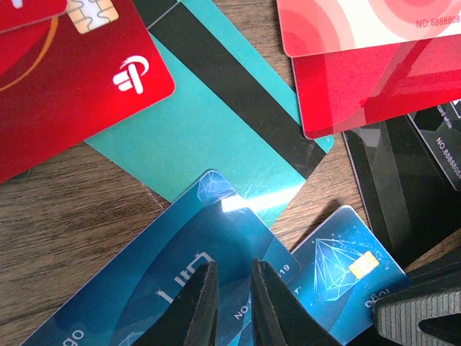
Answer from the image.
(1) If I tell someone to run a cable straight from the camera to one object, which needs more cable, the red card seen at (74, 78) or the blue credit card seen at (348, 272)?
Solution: the blue credit card
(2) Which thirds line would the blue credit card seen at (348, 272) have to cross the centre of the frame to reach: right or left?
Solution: left
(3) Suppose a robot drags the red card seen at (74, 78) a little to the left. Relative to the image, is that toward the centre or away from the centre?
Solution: away from the centre
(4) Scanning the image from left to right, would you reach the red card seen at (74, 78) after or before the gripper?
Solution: before
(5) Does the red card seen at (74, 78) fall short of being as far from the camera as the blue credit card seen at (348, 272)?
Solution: yes
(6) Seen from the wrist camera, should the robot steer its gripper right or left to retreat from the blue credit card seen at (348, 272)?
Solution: left
